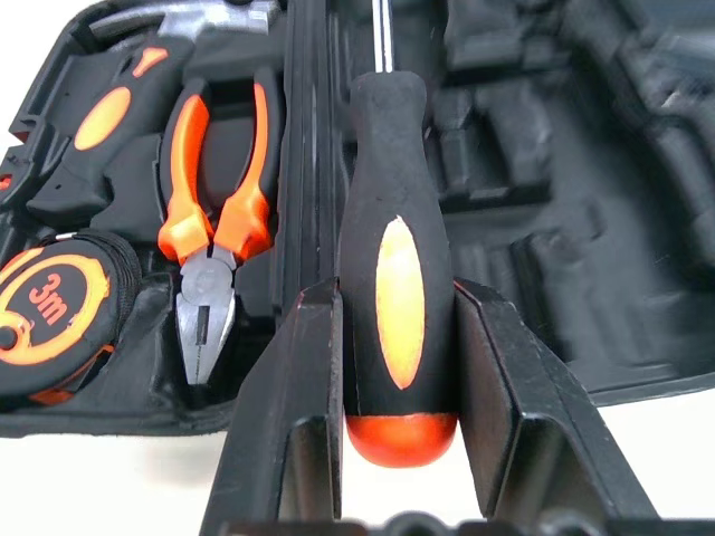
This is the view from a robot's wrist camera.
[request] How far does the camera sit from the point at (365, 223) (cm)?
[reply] 8.6 cm
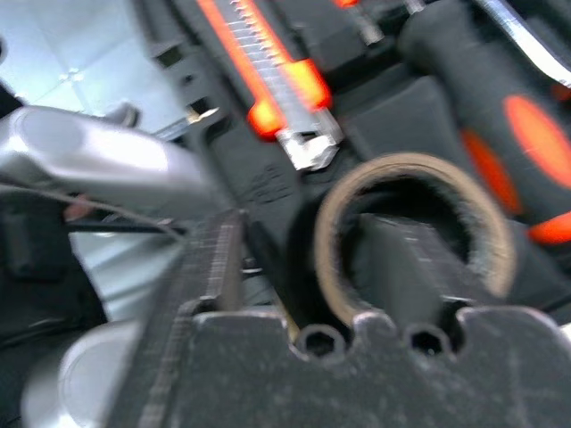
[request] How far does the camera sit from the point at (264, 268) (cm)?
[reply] 12.2 cm
